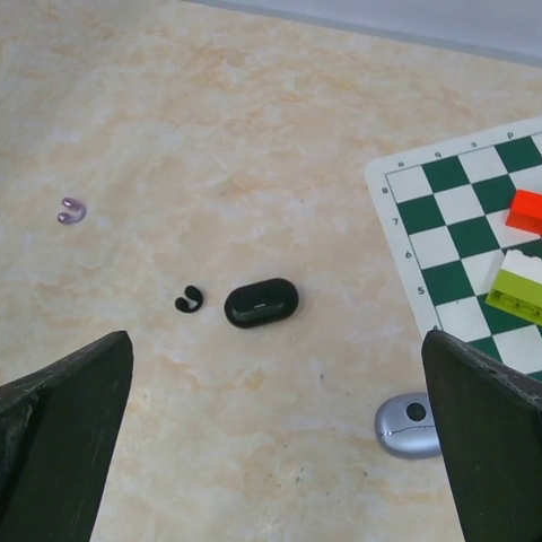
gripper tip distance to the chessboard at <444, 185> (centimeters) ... 37.7
